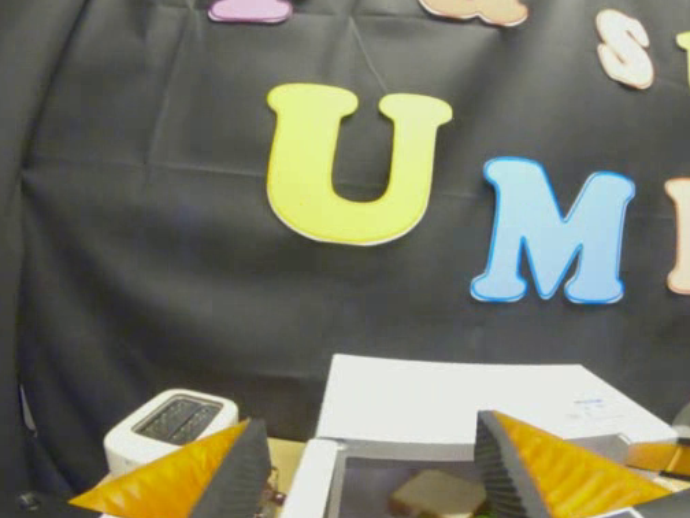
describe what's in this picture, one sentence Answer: A gripper with orange and dark grey fingers faces a white boxy appliance and a white toaster, with colorful cut-out letters on a black backdrop behind them.
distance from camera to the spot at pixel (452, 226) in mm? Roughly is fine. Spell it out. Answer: Eight hundred fourteen millimetres
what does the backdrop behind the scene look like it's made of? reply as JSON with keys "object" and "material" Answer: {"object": "backdrop", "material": "fabric"}
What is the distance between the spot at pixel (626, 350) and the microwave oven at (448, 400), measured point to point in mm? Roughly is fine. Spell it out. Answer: Five hundred ninety-eight millimetres
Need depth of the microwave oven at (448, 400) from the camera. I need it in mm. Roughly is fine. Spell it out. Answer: Five hundred sixteen millimetres
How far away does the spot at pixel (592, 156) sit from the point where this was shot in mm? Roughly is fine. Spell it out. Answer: Eight hundred ten millimetres
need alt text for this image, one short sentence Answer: Robot gripper in front of white kitchen appliances and colorful letters on a black backdrop.
